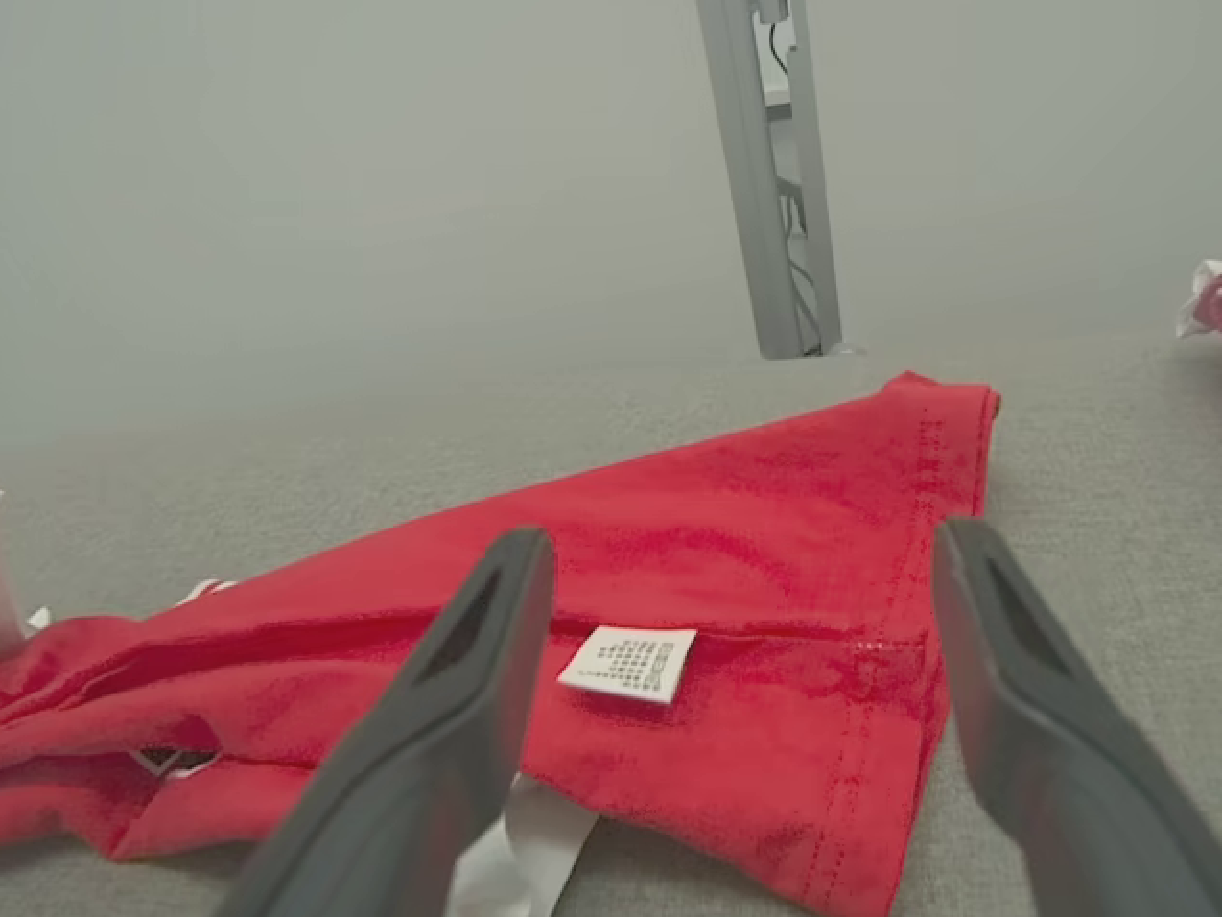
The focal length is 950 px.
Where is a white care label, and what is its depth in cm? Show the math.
Position in the image: (632, 660)
Edge pixels: (580, 648), (682, 668)
Span in pixels = √((682 - 580)² + (668 - 648)²) = 104 px
Actual span ≈ 2.5 cm
Depth = focal length · actual span / span in pixels = 950 · 2.5 / 104 = 22.8 cm
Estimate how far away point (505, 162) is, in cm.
73.2
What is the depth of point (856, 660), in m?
0.223
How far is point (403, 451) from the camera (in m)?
0.430
